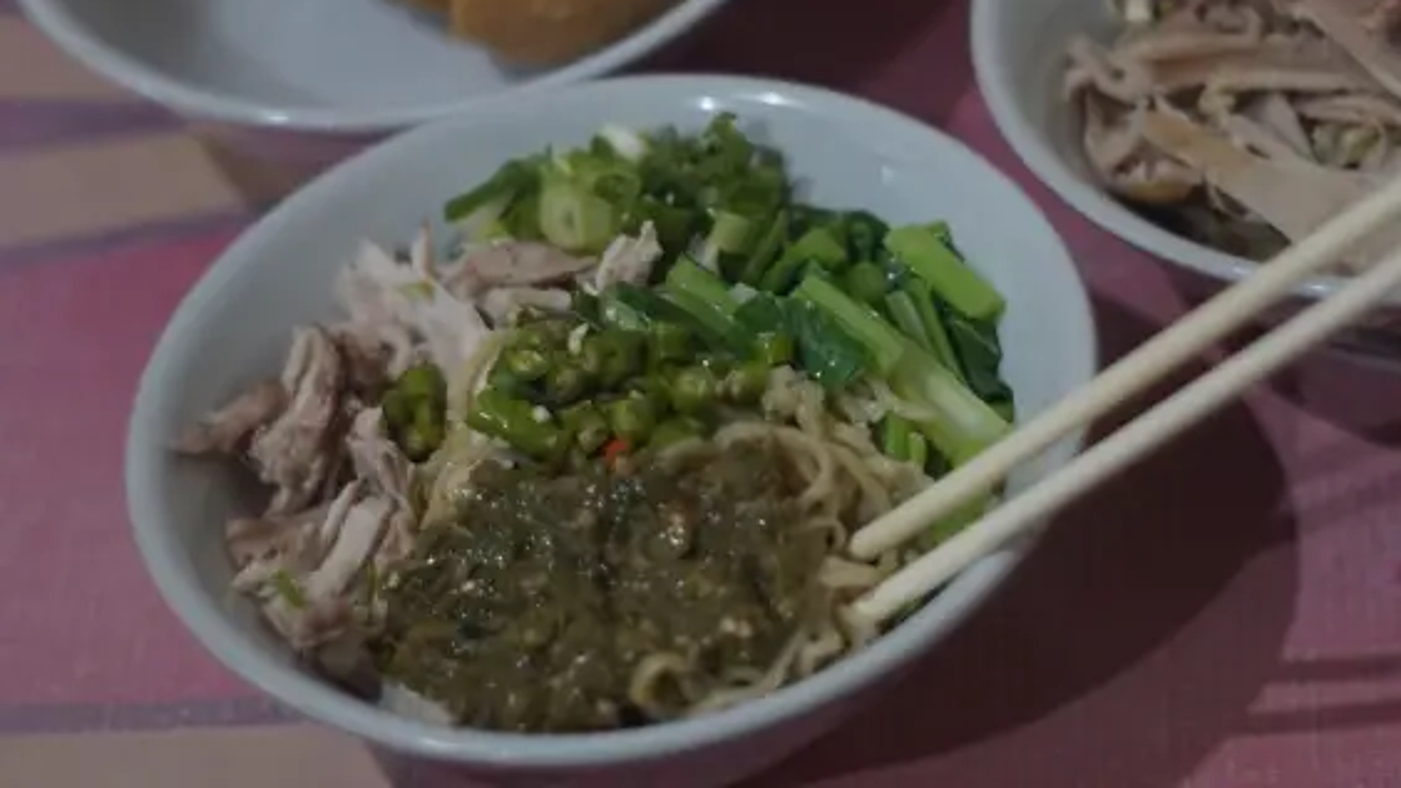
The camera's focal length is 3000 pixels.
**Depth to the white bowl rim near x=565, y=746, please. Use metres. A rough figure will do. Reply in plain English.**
The depth of the white bowl rim near x=565, y=746 is 0.52 metres.

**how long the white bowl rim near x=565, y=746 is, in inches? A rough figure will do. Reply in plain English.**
At full length, the white bowl rim near x=565, y=746 measures close to 7 inches.

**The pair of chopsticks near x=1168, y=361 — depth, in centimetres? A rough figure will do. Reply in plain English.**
The estimated depth of the pair of chopsticks near x=1168, y=361 from the camera is 52 centimetres.

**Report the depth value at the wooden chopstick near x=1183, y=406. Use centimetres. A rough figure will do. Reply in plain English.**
The wooden chopstick near x=1183, y=406 sits 51 centimetres from the camera.

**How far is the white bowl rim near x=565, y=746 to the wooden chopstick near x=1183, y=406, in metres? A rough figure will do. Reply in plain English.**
The wooden chopstick near x=1183, y=406 lies at a distance from the white bowl rim near x=565, y=746 of about 0.12 metres.

